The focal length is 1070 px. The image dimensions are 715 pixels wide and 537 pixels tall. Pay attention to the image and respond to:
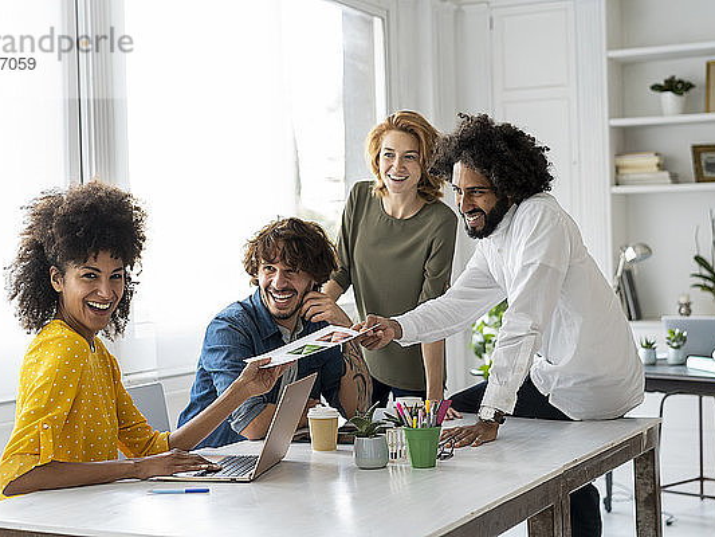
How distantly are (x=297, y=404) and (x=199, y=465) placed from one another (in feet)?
0.84

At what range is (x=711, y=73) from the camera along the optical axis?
17.9 ft

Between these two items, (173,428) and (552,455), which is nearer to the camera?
(552,455)

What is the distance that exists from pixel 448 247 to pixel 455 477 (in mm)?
1511

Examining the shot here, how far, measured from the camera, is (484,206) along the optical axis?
2816 mm

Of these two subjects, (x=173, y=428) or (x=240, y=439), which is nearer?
(x=240, y=439)

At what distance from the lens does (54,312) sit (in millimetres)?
2376

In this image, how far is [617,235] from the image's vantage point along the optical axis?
18.4 feet

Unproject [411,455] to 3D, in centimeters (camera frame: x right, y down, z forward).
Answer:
(12, 40, 229)

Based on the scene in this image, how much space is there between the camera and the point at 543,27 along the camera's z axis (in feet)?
18.8

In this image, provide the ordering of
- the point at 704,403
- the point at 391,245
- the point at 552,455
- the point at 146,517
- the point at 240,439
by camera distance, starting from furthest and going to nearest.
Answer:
the point at 704,403 → the point at 391,245 → the point at 240,439 → the point at 552,455 → the point at 146,517

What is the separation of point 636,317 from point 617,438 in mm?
3058

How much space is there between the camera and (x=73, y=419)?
2.23 m

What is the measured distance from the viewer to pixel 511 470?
2.23 metres

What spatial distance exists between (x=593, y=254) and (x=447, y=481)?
12.3 ft

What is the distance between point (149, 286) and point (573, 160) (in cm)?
273

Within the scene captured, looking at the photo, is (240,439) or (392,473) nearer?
(392,473)

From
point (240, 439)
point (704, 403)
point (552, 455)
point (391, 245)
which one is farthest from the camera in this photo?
point (704, 403)

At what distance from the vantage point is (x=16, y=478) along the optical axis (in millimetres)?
2101

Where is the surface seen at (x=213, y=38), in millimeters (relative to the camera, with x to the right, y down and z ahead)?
(-567, -909, 4210)

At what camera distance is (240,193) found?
439 cm

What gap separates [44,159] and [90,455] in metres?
1.42

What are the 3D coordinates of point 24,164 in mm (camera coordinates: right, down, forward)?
(-1041, -325, 3326)
